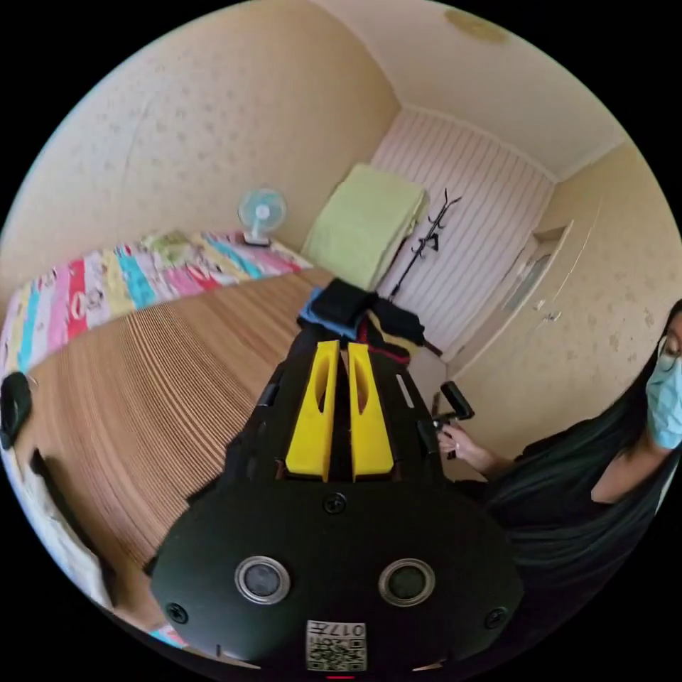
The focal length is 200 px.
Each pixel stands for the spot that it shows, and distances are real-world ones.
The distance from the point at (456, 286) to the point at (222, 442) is 2.66 meters.
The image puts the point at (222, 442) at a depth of 0.38 meters.
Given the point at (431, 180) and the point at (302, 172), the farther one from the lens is the point at (431, 180).
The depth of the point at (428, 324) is 2.54 meters.
